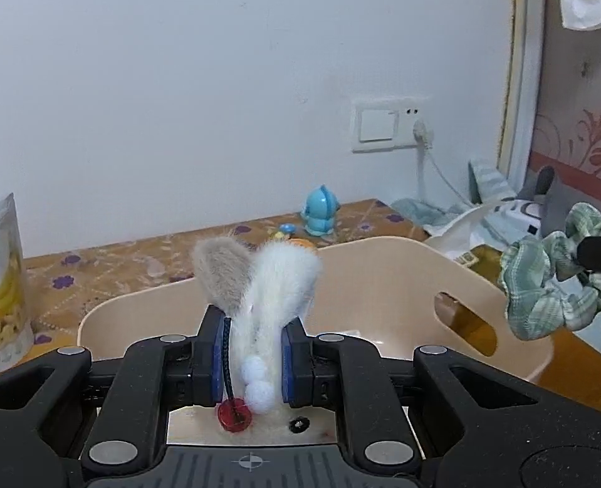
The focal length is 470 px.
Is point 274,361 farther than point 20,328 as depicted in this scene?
No

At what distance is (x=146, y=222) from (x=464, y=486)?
25.06 inches

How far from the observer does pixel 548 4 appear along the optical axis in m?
0.746

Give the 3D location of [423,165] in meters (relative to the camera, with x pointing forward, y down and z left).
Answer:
(0.849, -0.143, -0.232)

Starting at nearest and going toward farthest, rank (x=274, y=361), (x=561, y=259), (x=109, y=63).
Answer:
(x=274, y=361), (x=561, y=259), (x=109, y=63)

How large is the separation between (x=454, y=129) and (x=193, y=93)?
20.09 inches

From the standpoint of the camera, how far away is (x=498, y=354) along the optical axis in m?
0.346

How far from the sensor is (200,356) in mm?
107

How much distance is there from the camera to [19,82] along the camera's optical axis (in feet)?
1.559

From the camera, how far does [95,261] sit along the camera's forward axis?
58.4cm

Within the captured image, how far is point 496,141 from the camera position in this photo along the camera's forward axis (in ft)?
3.049

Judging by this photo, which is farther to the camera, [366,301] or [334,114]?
[334,114]

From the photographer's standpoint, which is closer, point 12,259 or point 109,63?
point 12,259

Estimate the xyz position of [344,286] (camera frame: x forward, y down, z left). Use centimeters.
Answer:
(42.6, 3.9, -4.1)

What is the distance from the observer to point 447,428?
7.7 centimetres

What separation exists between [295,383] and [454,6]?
823mm

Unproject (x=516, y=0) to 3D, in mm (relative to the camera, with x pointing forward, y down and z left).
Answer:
(783, -477, -454)

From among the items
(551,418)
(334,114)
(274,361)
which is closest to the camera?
(551,418)

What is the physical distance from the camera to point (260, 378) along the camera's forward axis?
0.412 feet

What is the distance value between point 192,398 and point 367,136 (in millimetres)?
699

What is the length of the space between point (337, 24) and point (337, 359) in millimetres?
646

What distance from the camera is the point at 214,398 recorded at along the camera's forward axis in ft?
0.339

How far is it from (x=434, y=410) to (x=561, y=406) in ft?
0.082
